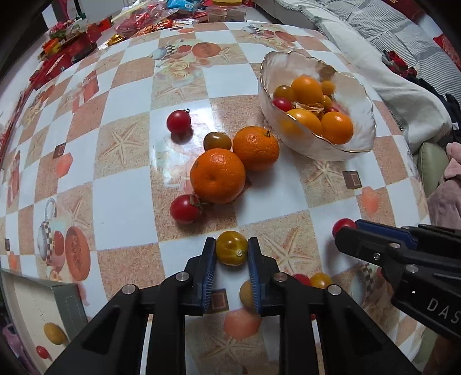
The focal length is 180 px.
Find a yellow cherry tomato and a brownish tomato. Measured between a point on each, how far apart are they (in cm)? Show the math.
Yellow cherry tomato: at (231, 248), depth ~ 11.8 cm
Brownish tomato: at (217, 140), depth ~ 13.1 cm
Offset across the image ~ 7.9 cm
Depth offset = 13.1 - 11.8 = 1.3 cm
Total distance = sqrt(offset across the image**2 + depth offset**2) = sqrt(7.9**2 + 1.3**2) = 8.0 cm
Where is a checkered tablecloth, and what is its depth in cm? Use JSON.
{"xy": [121, 202], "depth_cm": 13.2}
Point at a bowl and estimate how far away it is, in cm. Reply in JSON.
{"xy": [360, 138], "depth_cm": 13.8}
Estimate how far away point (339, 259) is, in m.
0.135
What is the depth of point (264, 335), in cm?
11.4
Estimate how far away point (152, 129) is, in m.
0.152
